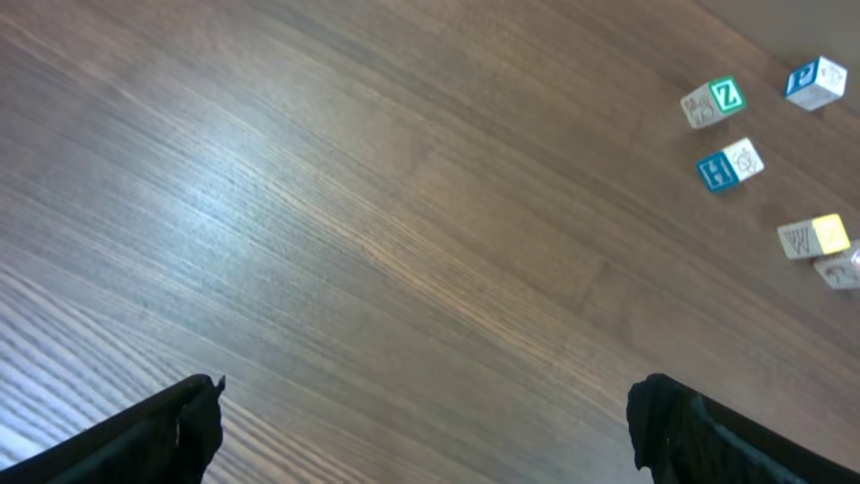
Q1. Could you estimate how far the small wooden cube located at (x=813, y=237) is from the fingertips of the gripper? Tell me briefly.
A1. Looks like 416 mm.

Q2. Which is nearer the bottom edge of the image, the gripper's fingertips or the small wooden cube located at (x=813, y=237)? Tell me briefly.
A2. The gripper's fingertips are nearer the bottom of the image than the small wooden cube located at (x=813, y=237).

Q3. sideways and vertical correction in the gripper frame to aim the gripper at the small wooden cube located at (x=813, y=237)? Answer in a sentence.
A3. Shift 318 mm to the right and 82 mm down.

